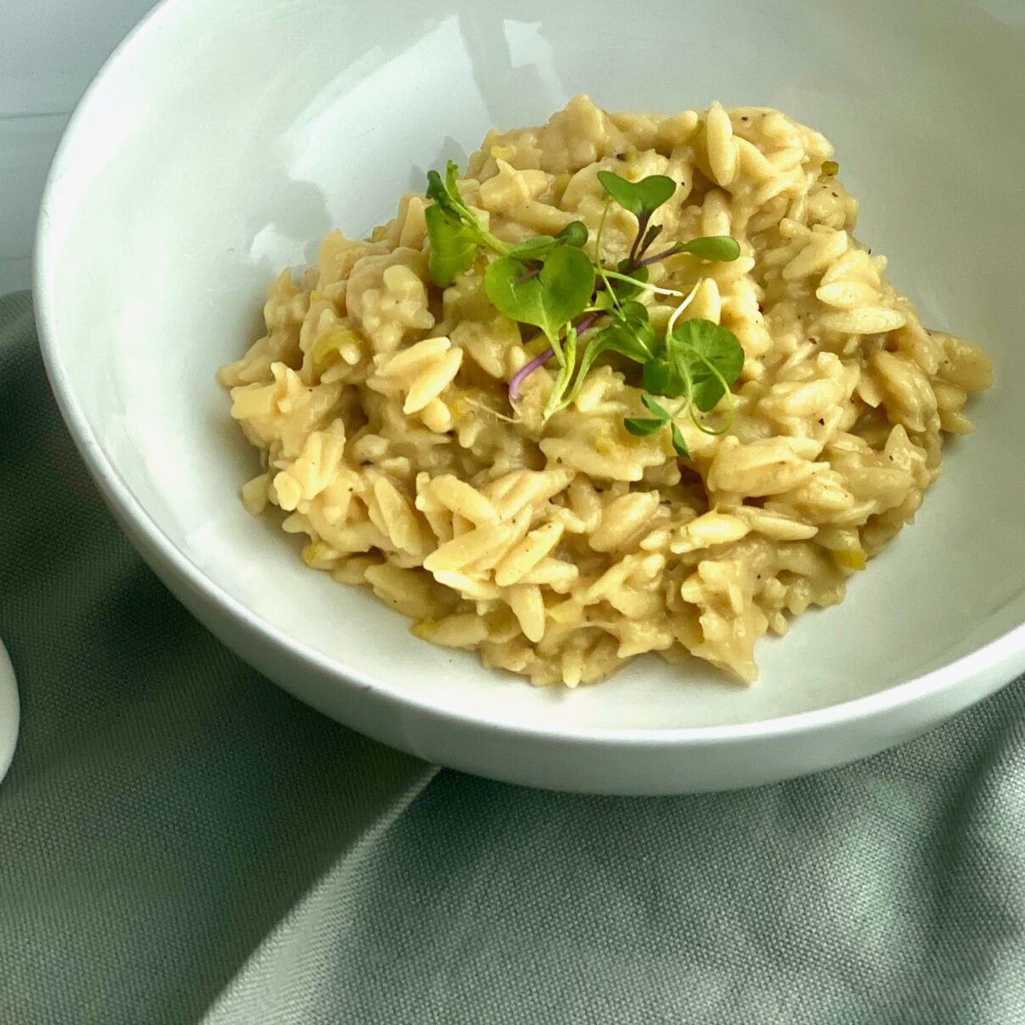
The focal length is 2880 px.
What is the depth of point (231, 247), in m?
0.56
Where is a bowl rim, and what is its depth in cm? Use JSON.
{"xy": [655, 737], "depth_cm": 44.7}
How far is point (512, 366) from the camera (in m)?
0.51
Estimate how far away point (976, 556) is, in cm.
51.7
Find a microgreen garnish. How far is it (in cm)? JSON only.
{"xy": [597, 304], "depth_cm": 51.0}
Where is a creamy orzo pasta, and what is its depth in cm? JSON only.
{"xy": [597, 447], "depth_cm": 49.8}
